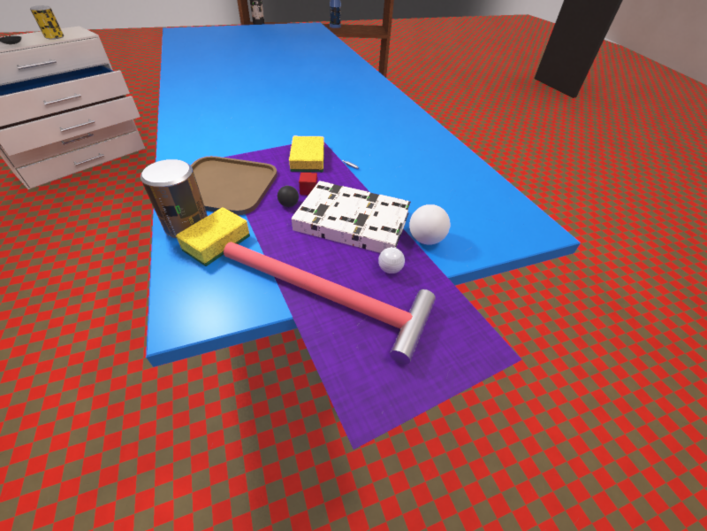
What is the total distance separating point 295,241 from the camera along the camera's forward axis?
594mm

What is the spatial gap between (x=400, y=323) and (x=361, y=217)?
220mm

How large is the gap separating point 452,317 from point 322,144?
0.489 metres

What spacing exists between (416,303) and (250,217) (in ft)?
1.132

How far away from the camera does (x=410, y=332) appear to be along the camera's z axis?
0.444m

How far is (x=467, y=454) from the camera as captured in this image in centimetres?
94.4

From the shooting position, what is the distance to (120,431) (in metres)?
0.949

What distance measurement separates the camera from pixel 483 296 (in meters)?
1.334

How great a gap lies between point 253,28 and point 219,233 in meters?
1.454

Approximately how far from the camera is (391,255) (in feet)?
1.717

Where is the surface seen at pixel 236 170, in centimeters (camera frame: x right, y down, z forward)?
(-24.7, -20.1, 73.6)

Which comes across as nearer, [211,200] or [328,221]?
[328,221]

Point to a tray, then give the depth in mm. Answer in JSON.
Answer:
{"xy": [232, 183], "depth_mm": 701}

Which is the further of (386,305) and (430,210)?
(430,210)

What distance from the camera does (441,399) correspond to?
0.412 meters

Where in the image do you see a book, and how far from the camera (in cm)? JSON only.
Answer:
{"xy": [352, 217], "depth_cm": 60.4}

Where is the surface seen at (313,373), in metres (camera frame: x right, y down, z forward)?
(-0.126, 0.338, 1.088)

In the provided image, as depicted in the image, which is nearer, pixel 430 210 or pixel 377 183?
pixel 430 210

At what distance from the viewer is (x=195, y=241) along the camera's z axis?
0.535 metres

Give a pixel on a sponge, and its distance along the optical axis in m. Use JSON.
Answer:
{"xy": [213, 235], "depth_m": 0.545}

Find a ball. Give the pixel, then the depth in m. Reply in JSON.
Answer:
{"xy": [429, 224], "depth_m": 0.554}
